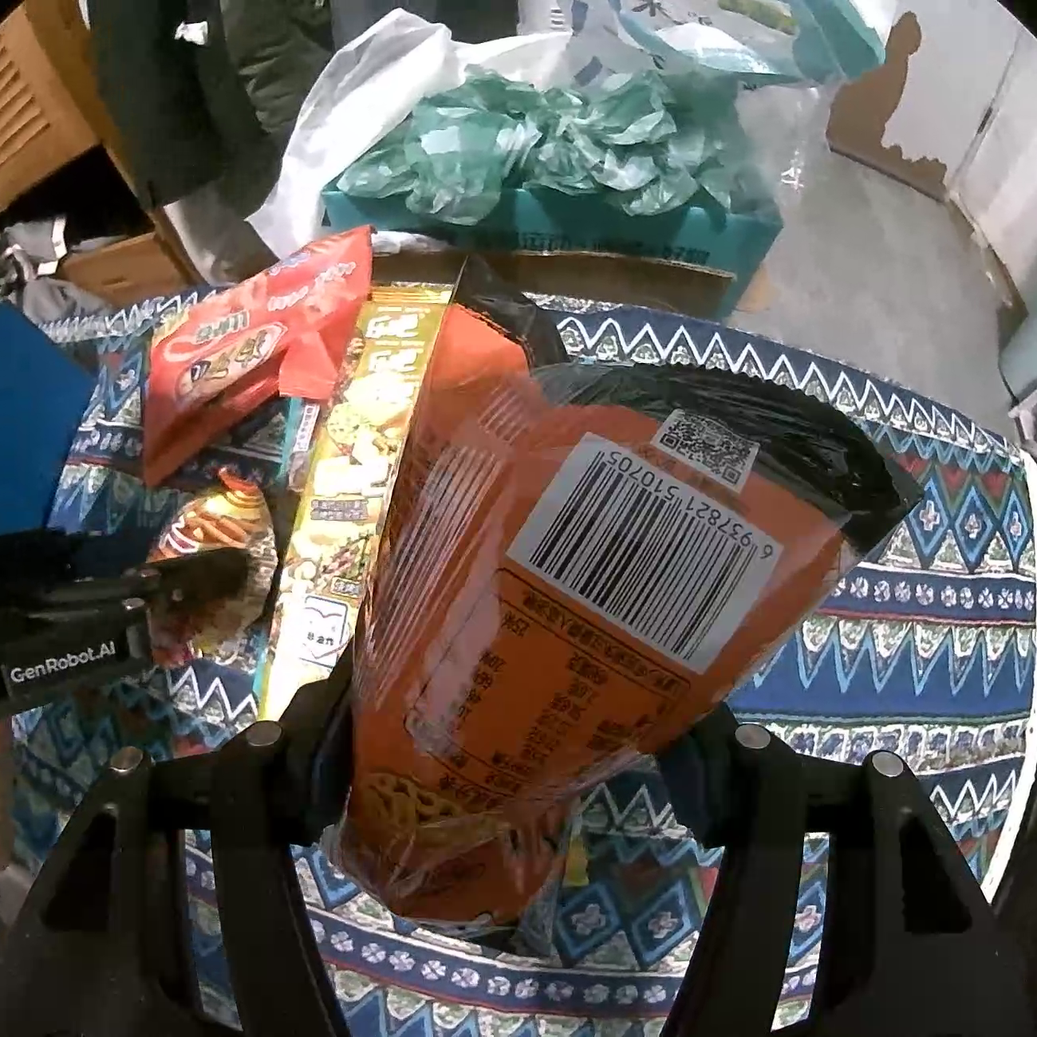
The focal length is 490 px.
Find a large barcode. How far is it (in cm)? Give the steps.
Location: (672, 566)
Opposite edges: (604, 617), (688, 484)
Size in pixels = sqrt((688 - 604)^2 + (617 - 484)^2) = 157 px
True size: about 2.2 cm
Distance from the camera = focal length * true size / size in pixels = 490 * 2.2 / 157 = 6.9 cm
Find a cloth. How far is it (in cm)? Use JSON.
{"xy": [916, 660], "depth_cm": 17.3}
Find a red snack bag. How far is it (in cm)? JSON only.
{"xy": [270, 337], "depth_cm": 19.6}
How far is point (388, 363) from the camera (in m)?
0.17
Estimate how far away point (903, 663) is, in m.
0.17
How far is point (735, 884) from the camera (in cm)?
4.6
